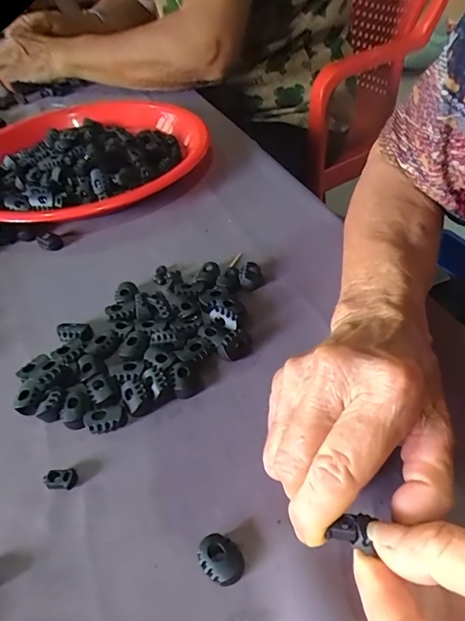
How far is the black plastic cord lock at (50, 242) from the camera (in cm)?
37.5
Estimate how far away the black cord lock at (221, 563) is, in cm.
19.4
